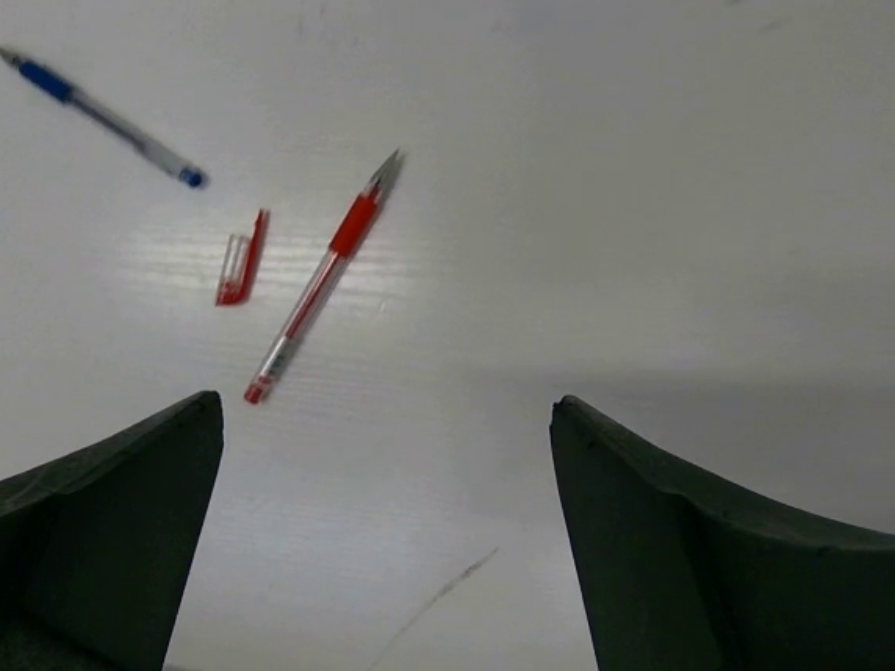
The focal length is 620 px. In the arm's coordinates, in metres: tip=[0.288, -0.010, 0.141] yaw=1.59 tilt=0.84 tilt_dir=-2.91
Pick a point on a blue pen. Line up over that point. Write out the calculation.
Blue pen: pixel (38, 74)
Spot straight below the gripper: (464, 354)
Error right in the image ~ -0.214 m
Error up in the image ~ 0.138 m
Image right, in the arm's axes = (cos(yaw), sin(yaw)) = (cos(1.59), sin(1.59)) = (-0.019, 1.000)
Image up, in the arm's axes = (-sin(yaw), cos(yaw)) = (-1.000, -0.019)
Move = error right * image right + error up * image up = -0.214 * (-0.019, 1.000) + 0.138 * (-1.000, -0.019) = (-0.134, -0.217) m
New position = tip + move = (0.288, -0.010) + (-0.134, -0.217) = (0.154, -0.227) m
Length of the move = sqrt((-0.134)**2 + (-0.217)**2) = 0.255 m
Lined up before moving (within 0.02 m)? 0.255 >= 0.02, so no
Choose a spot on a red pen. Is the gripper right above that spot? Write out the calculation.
Red pen: pixel (357, 222)
Spot straight below the gripper: (464, 354)
Error right in the image ~ -0.048 m
Error up in the image ~ 0.059 m
Image right, in the arm's axes = (cos(yaw), sin(yaw)) = (cos(1.59), sin(1.59)) = (-0.019, 1.000)
Image up, in the arm's axes = (-sin(yaw), cos(yaw)) = (-1.000, -0.019)
Move = error right * image right + error up * image up = -0.048 * (-0.019, 1.000) + 0.059 * (-1.000, -0.019) = (-0.058, -0.049) m
New position = tip + move = (0.288, -0.010) + (-0.058, -0.049) = (0.230, -0.059) m
Length of the move = sqrt((-0.058)**2 + (-0.049)**2) = 0.076 m
Lined up (within 0.02 m)? 0.076 >= 0.02, so no
